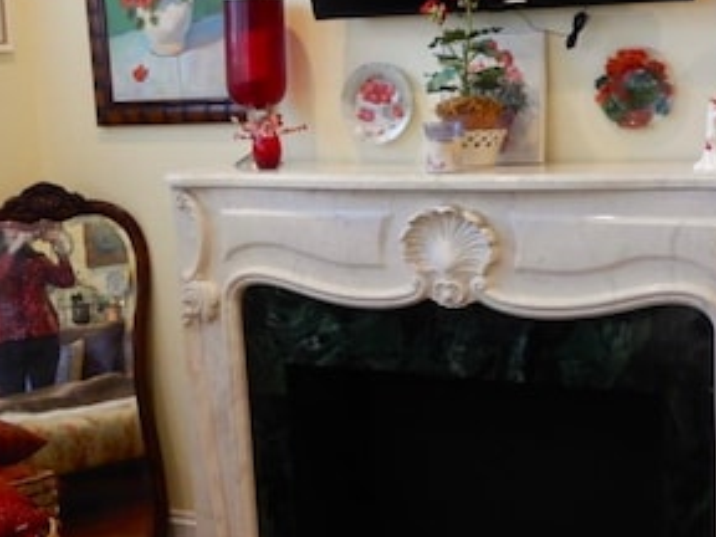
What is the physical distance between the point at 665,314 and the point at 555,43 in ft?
2.19

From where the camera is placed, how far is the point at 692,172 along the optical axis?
203 centimetres

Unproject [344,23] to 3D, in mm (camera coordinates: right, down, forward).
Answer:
(-31, -586, 2632)

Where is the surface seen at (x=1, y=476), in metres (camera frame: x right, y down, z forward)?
(-0.86, 0.50, 2.86)

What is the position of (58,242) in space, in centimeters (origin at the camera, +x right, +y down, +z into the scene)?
(-79, -7, 306)

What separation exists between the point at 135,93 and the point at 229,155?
32 centimetres

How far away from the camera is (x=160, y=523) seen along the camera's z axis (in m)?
3.10

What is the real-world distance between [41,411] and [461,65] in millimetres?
1466

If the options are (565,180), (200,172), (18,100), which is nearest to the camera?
(565,180)

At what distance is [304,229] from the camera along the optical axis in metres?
2.44

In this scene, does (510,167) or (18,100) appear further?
(18,100)

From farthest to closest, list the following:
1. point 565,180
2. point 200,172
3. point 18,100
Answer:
point 18,100, point 200,172, point 565,180

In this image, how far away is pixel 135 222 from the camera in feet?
10.1

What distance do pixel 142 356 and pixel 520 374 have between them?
121cm

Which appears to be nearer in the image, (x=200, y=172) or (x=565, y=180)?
(x=565, y=180)

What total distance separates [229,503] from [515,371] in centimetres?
81

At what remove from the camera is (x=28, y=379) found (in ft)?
9.84

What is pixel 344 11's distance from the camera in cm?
254

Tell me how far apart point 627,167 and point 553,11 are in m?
0.40

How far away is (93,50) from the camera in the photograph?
302cm

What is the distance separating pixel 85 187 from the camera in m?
3.14

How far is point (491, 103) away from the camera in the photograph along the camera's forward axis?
2.31 meters
